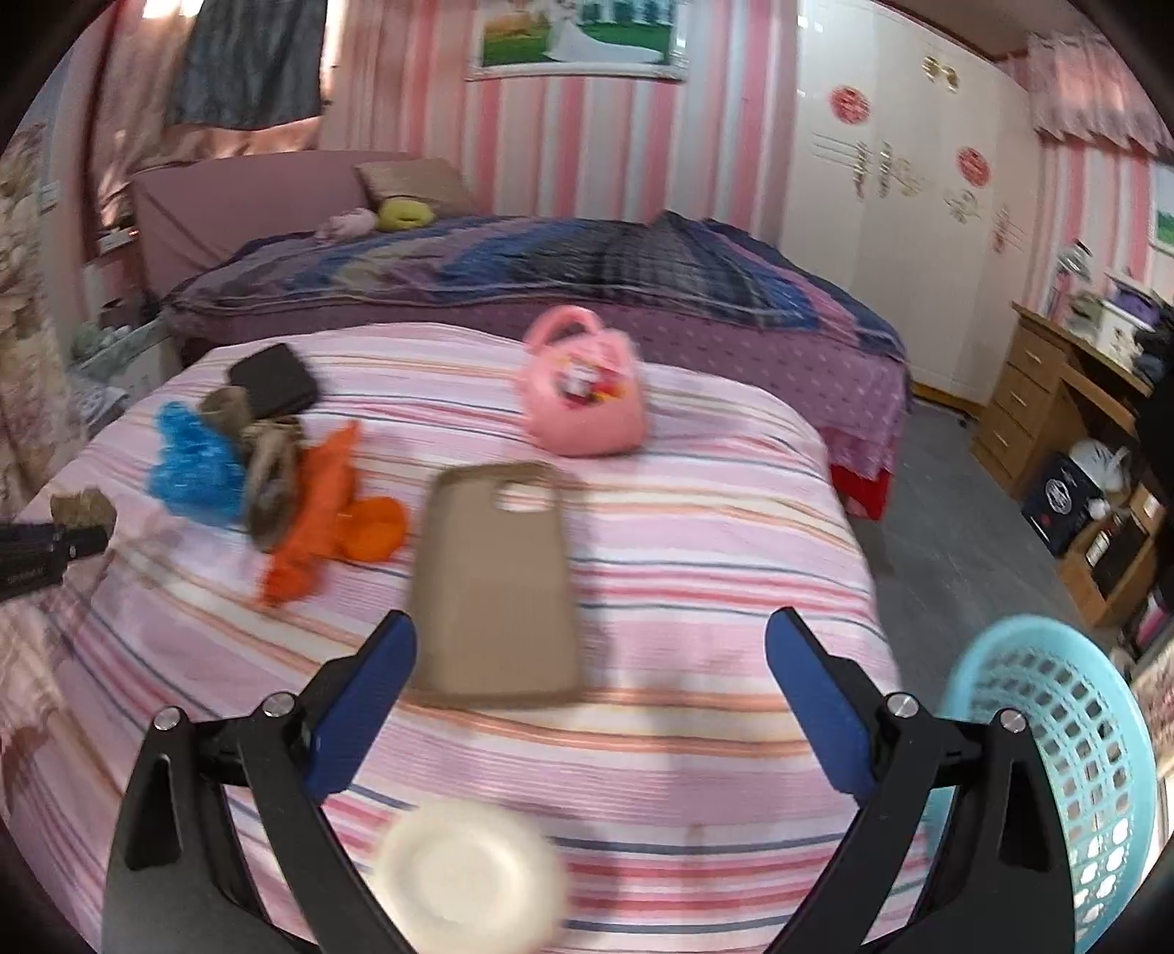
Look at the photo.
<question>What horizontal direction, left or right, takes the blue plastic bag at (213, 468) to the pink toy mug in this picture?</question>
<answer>right</answer>
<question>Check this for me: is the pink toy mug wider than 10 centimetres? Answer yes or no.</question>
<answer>no</answer>
